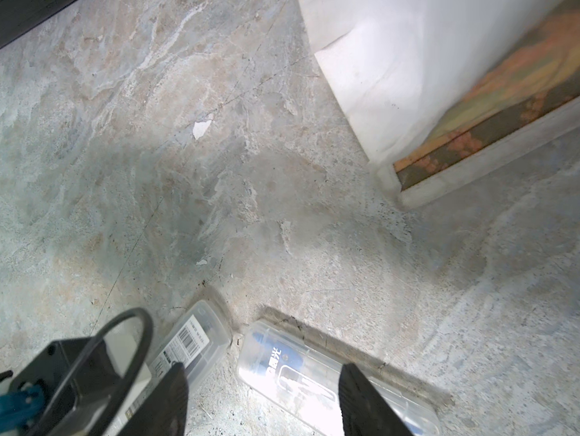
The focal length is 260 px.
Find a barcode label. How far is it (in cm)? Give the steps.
Pixel: (182, 349)
Edges: (169, 342), (192, 361)
Size in pixels = sqrt((192 - 169)^2 + (361 - 342)^2) = 30 px
Physical size ≈ 2.6 cm
Depth = focal length * physical size / size in pixels = 260 * 2.6 / 30 = 22.5 cm
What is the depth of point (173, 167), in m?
0.25
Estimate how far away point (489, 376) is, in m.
0.15
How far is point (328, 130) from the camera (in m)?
0.19
